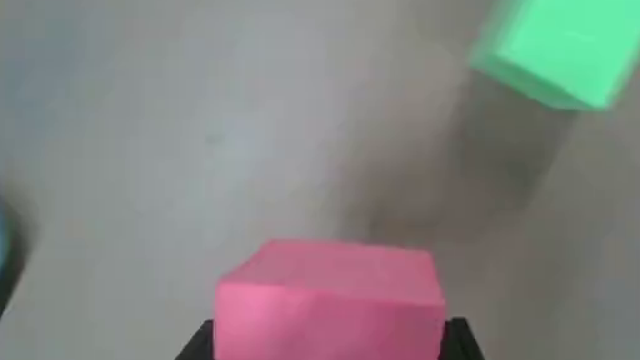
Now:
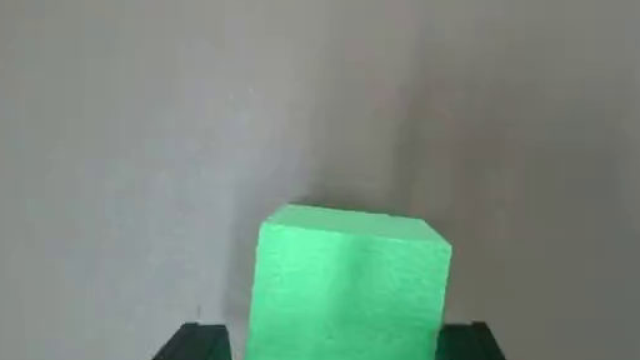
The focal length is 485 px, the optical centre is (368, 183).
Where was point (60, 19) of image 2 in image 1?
out of view
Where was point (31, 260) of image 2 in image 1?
out of view
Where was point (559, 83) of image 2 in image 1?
out of view
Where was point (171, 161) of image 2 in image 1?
out of view
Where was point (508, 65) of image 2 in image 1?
out of view
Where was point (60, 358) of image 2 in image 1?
[314, 27]
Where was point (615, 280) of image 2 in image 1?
out of view
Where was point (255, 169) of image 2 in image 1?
out of view
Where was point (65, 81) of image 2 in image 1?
out of view
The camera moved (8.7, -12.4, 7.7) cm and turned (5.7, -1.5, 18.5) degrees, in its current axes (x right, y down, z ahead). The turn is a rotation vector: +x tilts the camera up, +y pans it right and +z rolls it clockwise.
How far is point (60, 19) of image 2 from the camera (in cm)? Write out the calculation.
Match in image 1: out of view, so can't triangulate
Estimated depth ≈ 20.1 cm
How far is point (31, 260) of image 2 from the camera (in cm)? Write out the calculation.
Match in image 1: out of view, so can't triangulate
Estimated depth ≈ 20.6 cm
